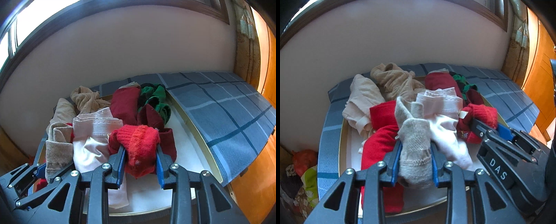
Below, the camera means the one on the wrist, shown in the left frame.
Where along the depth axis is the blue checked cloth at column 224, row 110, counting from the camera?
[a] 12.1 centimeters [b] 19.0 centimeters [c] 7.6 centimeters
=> [b] 19.0 centimeters
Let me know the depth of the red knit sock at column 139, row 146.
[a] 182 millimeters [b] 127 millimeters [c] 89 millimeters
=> [c] 89 millimeters
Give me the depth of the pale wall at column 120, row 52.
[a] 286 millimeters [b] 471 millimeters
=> [a] 286 millimeters
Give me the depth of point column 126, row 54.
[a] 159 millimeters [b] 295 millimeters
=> [b] 295 millimeters
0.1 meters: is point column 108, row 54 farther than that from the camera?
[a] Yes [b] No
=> [a] Yes
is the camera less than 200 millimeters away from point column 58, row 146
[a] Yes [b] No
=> [a] Yes
